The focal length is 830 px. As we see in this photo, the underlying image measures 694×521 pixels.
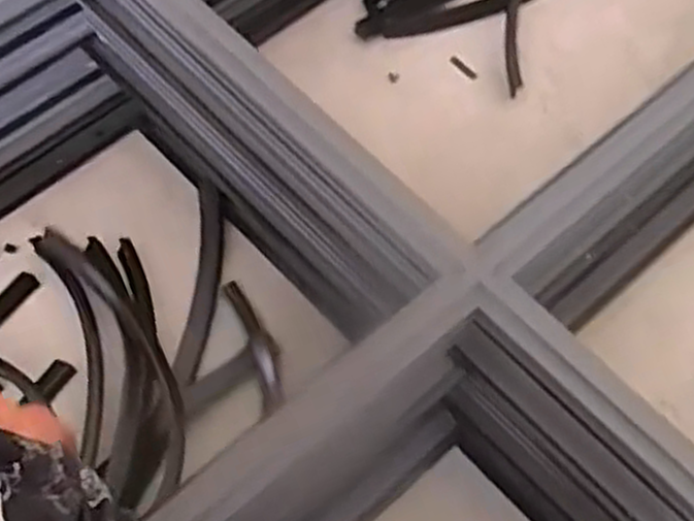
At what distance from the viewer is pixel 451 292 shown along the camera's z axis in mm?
632

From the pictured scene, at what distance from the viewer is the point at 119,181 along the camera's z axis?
1.077 metres

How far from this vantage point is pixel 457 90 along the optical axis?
1.126m

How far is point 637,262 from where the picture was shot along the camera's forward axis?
0.901m

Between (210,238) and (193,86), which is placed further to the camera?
(210,238)

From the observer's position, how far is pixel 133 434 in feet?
2.827

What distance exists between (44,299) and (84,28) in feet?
1.027

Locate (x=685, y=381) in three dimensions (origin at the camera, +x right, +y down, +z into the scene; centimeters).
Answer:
(37.4, 13.4, 90.4)

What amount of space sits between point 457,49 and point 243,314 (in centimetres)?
48.5

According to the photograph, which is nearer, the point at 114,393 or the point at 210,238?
the point at 114,393

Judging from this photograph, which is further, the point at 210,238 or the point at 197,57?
the point at 210,238

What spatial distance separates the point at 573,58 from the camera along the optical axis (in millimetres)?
1131

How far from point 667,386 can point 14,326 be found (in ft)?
2.417

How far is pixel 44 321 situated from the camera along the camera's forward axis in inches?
37.61

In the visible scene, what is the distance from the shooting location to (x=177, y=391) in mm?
894

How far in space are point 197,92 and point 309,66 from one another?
344 millimetres

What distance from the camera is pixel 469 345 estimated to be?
66.1 centimetres

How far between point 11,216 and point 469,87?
61.1cm

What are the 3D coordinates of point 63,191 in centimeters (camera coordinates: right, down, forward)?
(-35.9, -8.6, 105.7)

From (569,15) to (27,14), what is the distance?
0.704 m

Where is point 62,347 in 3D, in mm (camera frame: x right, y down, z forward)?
(-325, 100, 937)
